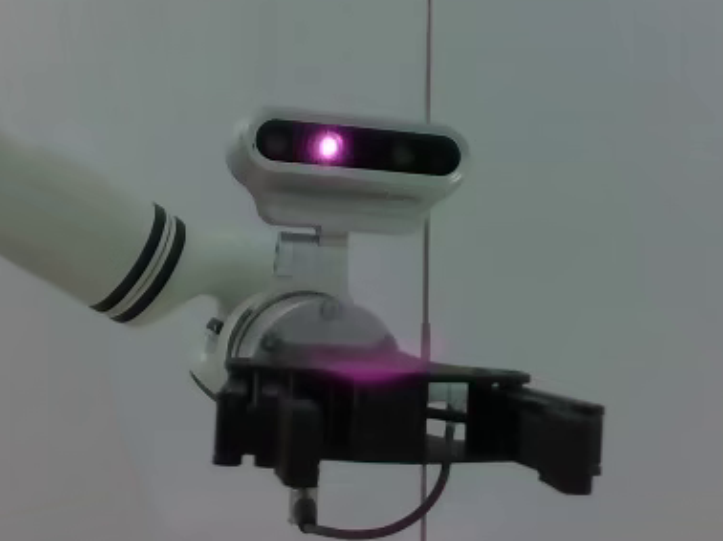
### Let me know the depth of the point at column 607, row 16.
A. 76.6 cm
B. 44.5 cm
A

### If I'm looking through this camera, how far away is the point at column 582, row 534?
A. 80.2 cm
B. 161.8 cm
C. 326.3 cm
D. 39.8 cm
A

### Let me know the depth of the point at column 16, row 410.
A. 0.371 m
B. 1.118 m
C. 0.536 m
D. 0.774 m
D

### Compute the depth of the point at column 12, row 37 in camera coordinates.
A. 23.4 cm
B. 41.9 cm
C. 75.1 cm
C

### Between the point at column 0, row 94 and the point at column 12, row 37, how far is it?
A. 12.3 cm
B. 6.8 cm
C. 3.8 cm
C

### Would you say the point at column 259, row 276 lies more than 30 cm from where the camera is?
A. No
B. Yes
B

